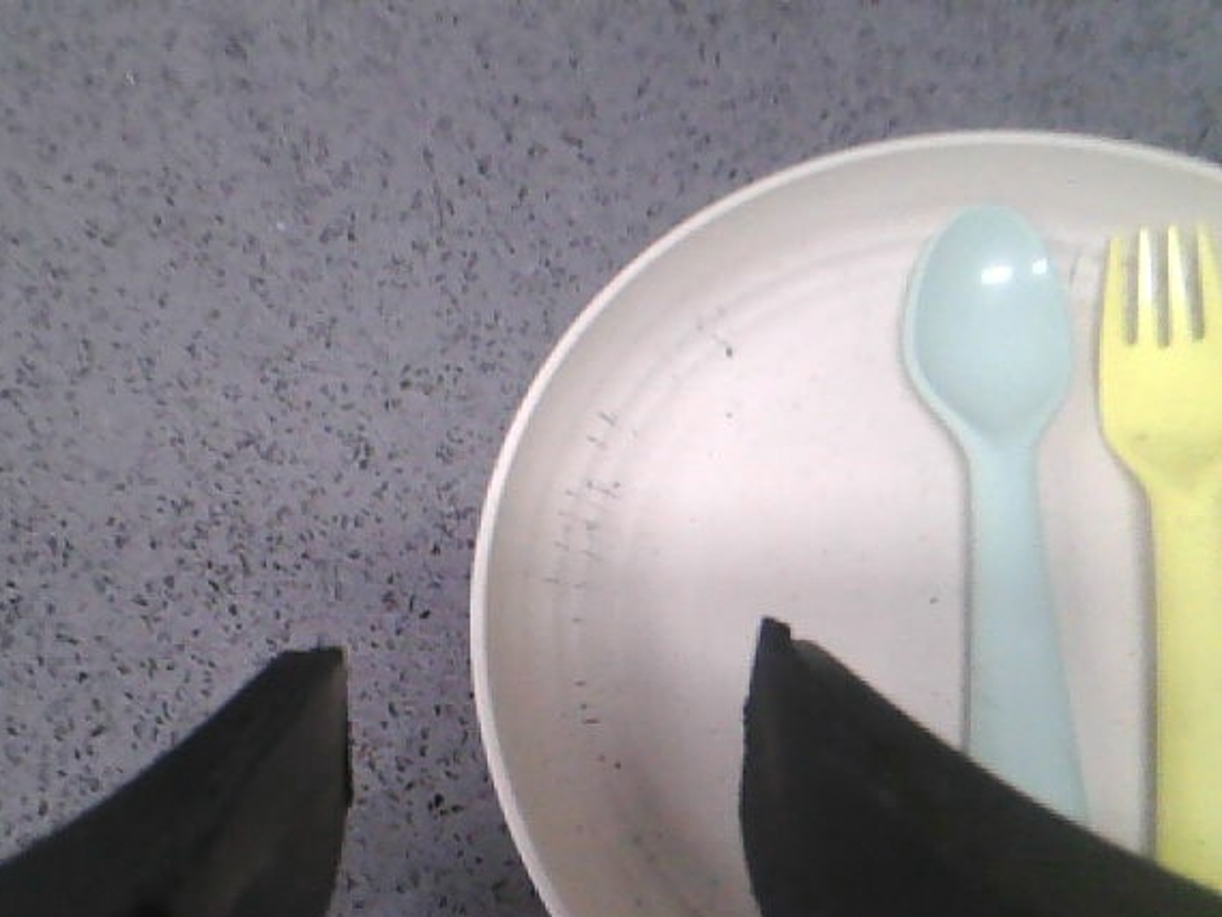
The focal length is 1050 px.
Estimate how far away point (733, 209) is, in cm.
22.5
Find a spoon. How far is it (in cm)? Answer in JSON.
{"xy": [986, 342], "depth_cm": 22.2}
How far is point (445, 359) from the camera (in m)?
0.252
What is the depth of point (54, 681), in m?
0.237
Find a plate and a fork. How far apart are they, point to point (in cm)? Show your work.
Plate: at (722, 456), depth ≈ 23.2 cm
Fork: at (1162, 342), depth ≈ 21.9 cm
Difference across the image ≈ 9.1 cm
Depth difference = 23.2 - 21.9 = 1.3 cm
Straight-line distance = √(difference across the image² + depth difference²) = √(9.1² + 1.3²) = 9.2 cm
